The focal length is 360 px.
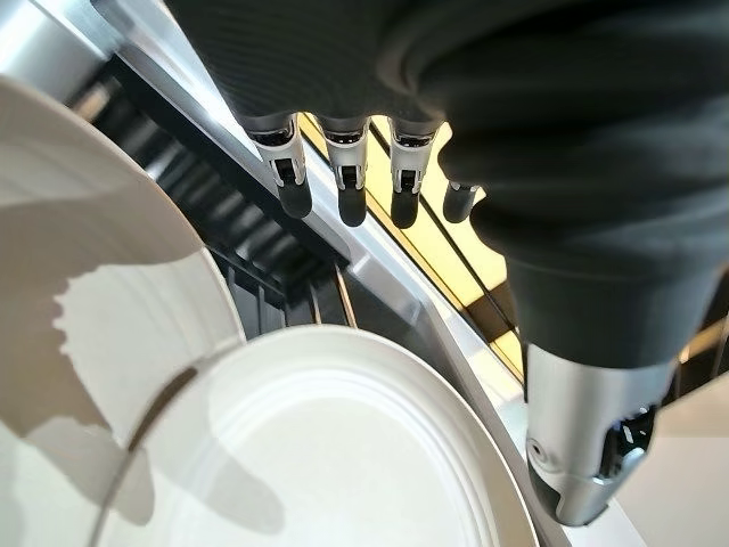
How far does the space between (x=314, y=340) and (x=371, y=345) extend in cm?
3.5

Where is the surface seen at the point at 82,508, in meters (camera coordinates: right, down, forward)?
(-0.112, 0.083, 0.137)

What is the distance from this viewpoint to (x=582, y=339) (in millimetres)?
62

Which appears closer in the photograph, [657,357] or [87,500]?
[657,357]

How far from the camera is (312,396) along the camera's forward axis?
8.14 inches

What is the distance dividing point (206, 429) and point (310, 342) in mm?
67

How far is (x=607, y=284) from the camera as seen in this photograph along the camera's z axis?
0.179ft

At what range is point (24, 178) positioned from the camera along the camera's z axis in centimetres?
15.4

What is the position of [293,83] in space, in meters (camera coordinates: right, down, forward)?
(-0.016, -0.043, 0.073)

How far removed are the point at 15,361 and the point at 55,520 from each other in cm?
6.4

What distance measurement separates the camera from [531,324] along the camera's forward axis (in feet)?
0.227

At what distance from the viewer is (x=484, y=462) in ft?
0.700

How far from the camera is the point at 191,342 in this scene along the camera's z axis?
19.6 cm

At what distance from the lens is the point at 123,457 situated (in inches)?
6.07

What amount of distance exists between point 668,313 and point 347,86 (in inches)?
2.68

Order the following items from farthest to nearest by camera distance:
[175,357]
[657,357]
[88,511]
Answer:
[175,357] > [88,511] > [657,357]

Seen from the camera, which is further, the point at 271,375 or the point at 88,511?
the point at 271,375

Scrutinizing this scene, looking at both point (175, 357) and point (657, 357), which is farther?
point (175, 357)

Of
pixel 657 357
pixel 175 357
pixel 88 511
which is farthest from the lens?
pixel 175 357

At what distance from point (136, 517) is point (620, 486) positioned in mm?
175

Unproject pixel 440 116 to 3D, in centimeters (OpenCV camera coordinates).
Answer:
(1.2, -3.1, 6.2)

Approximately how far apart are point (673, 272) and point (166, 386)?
20.2cm

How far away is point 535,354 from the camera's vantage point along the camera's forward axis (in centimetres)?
7.3
